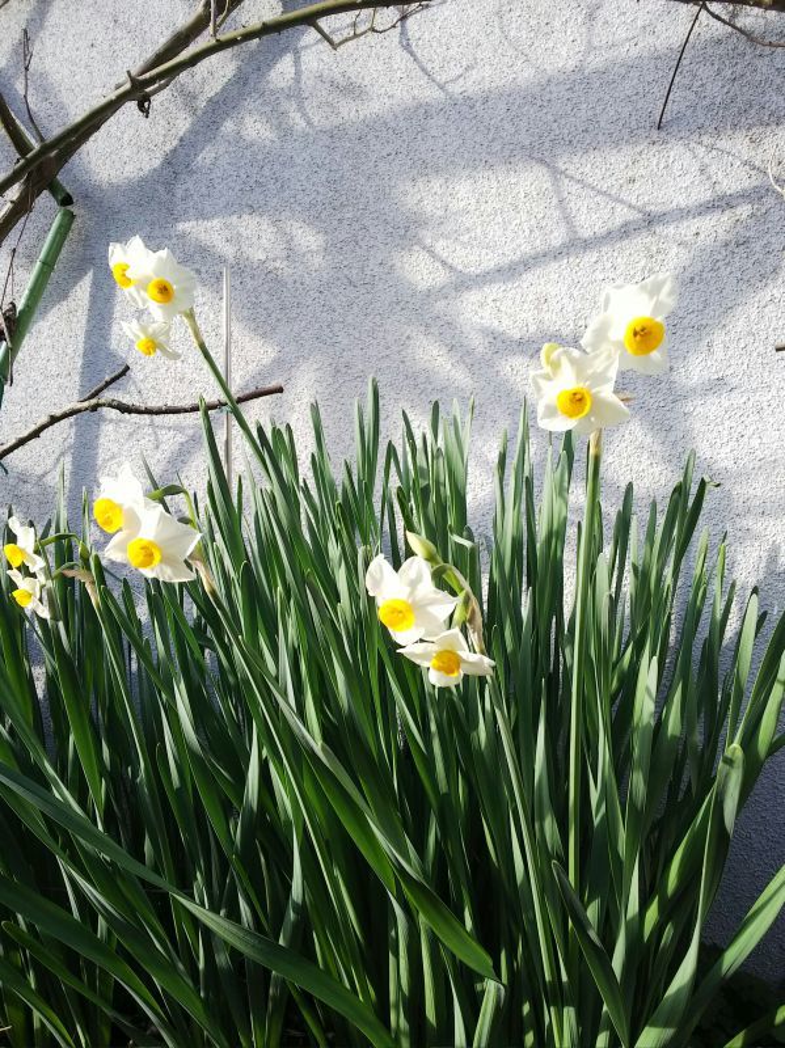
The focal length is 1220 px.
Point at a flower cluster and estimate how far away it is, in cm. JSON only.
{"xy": [604, 358], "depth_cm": 68.9}
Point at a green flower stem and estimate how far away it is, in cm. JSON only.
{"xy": [579, 681], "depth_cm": 77.2}
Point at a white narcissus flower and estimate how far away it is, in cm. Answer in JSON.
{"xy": [634, 324], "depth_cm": 68.5}
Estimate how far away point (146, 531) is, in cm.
76.0
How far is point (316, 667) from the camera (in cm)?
95.8
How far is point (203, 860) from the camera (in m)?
0.988
